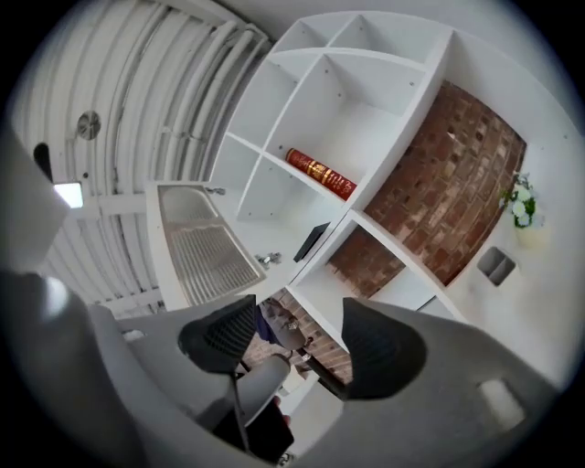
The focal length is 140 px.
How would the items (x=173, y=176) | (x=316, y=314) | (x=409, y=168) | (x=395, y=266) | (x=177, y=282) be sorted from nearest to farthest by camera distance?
(x=177, y=282), (x=316, y=314), (x=409, y=168), (x=395, y=266), (x=173, y=176)

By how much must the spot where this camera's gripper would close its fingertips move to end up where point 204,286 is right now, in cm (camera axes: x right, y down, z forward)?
(-21.0, 8.0, 17.8)

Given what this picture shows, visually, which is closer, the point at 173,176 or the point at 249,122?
the point at 249,122

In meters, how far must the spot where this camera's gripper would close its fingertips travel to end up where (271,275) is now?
0.32

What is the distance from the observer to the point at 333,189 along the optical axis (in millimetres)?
379

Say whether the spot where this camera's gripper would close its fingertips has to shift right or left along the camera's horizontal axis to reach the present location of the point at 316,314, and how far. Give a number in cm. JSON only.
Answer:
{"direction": "right", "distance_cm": 7.2}

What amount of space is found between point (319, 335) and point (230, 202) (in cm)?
94.0

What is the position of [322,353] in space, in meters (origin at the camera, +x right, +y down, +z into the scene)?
(0.187, 0.838, 0.759)

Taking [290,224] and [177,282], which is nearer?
[177,282]

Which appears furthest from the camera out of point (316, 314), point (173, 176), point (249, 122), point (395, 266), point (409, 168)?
point (173, 176)

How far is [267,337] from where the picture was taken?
531 mm

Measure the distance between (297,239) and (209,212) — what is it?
401 mm

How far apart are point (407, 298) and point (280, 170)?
0.59m

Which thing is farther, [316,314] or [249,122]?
[249,122]

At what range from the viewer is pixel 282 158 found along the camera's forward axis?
481 millimetres

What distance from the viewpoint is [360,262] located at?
584 mm

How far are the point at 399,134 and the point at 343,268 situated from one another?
56.4 cm

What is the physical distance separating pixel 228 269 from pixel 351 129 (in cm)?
67.9

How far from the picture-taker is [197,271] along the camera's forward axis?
30.2 centimetres

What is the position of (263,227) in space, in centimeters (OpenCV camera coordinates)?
(-13.8, -1.8, 60.4)

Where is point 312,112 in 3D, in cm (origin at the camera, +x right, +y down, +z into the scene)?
(6.3, -43.2, 41.4)

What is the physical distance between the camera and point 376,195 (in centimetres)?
51.4

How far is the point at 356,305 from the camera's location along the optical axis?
0.254ft

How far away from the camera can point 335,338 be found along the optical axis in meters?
0.34

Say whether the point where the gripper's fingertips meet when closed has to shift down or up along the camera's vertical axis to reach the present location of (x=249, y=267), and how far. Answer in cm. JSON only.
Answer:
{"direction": "down", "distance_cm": 5.6}

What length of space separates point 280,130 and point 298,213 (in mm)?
366

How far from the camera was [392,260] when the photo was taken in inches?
19.91
